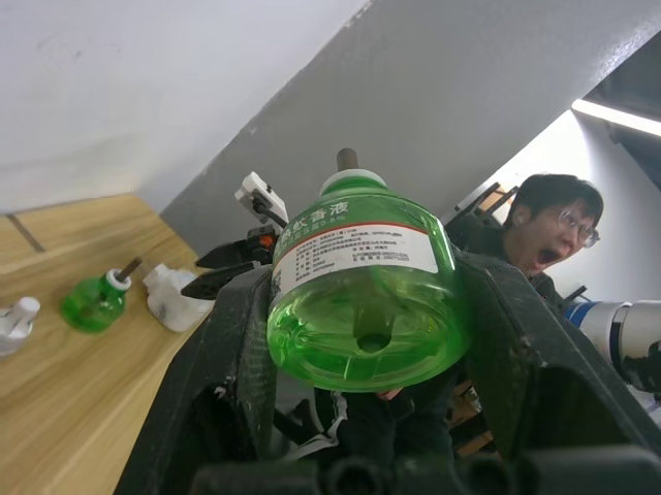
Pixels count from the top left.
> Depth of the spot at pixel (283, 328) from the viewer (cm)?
8.3
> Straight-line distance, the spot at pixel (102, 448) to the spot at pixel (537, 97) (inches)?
36.8
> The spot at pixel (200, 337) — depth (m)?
0.070
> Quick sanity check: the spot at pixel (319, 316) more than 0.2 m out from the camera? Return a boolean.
false
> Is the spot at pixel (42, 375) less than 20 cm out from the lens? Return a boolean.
false
